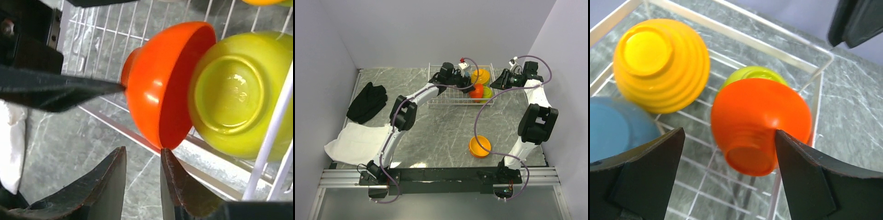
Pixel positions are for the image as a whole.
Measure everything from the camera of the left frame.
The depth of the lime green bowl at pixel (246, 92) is 20.1 centimeters.
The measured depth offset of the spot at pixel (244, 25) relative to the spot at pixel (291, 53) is 10.0 centimeters.
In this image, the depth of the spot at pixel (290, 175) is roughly 26.4 centimeters.
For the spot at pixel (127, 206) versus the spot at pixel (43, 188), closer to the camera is the spot at pixel (127, 206).
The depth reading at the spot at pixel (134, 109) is 22.7 centimeters.
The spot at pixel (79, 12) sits 52.2 centimeters from the camera.
